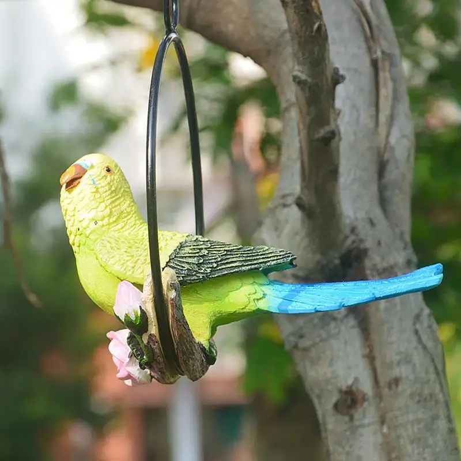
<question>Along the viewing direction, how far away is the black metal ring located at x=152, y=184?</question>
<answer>48.0 cm</answer>
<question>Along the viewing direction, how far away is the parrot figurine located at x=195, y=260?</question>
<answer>51.1 cm</answer>
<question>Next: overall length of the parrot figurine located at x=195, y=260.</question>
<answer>21.1 cm</answer>
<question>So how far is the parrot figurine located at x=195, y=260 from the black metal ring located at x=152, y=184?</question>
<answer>5.5 cm</answer>
